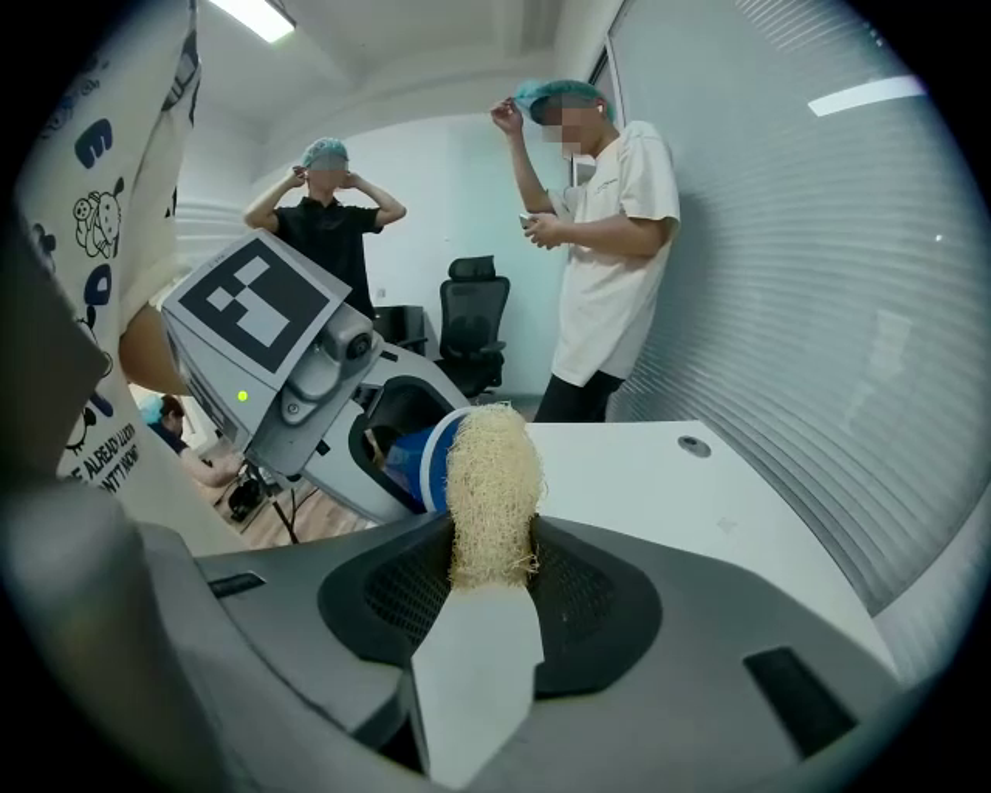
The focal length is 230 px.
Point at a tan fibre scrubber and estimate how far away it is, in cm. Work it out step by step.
Pixel: (493, 463)
Edge pixels: (448, 498), (541, 493)
Size in pixels = √((541 - 448)² + (498 - 493)²) = 93 px
Physical size ≈ 4.2 cm
Distance from the camera = focal length × physical size / size in pixels = 230 × 4.2 / 93 = 10.4 cm
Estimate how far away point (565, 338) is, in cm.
57.2
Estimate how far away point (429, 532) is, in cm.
8.4
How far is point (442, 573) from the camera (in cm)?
8.8
